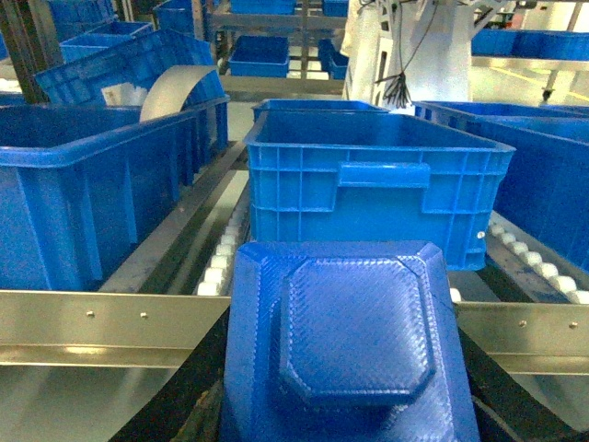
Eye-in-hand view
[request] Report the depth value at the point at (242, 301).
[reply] 0.069 meters.
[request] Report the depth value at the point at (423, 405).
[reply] 0.063 meters.
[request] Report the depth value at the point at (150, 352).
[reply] 0.377 meters.
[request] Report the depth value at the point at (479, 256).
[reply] 0.491 meters.
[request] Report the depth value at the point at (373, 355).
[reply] 0.061 meters.
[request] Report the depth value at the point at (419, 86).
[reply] 1.439 meters.
